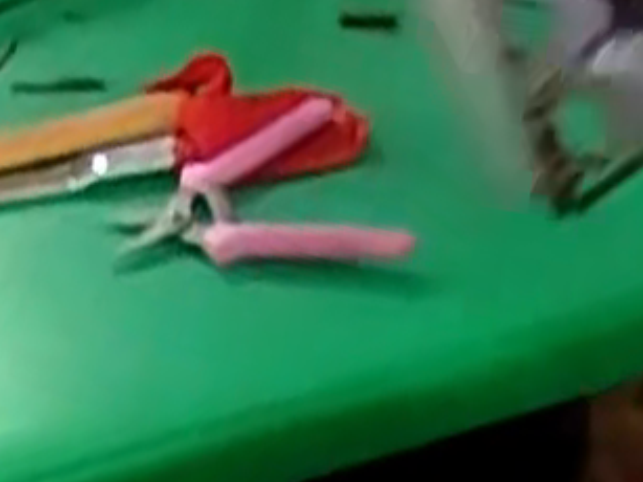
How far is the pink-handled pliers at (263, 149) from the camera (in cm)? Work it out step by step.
Edges: (123, 246), (414, 244)
True span across the line of sight ≈ 14.3 cm
Apparent span = √((414 - 123)² + (246 - 244)²) = 291 px
Focal length ≈ 1530 px
Depth = focal length · true span / apparent span = 1530 · 14.3 / 291 = 75.2 cm
